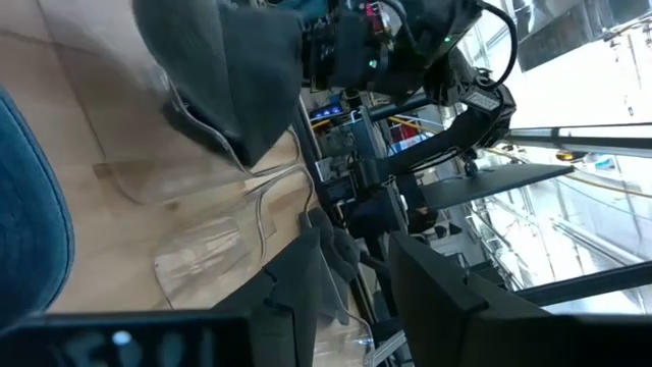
For alignment with the blue denim hat, what lateral step should the arm take?
A) left by 14.4 cm
B) right by 14.4 cm
A) left by 14.4 cm
The blue denim hat is how far from the camera?
A) 3.0 cm
B) 15.0 cm
C) 8.8 cm
D) 5.2 cm
B) 15.0 cm
